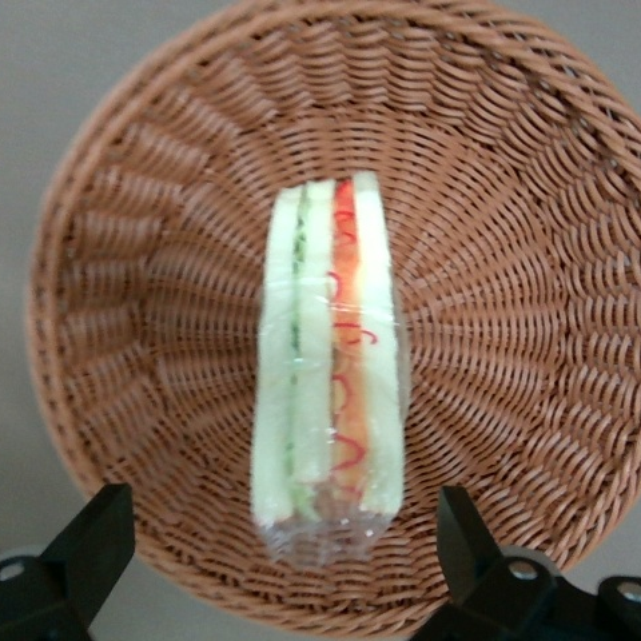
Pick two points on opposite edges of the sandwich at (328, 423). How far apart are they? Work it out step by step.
Actual size ~ 15.7 cm
Edge pixels: (325, 562), (334, 179)
Size in pixels = sqrt((334 - 325)**2 + (562 - 179)**2) = 383 px
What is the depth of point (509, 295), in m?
0.259
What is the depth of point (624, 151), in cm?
20.5
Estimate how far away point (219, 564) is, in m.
0.261
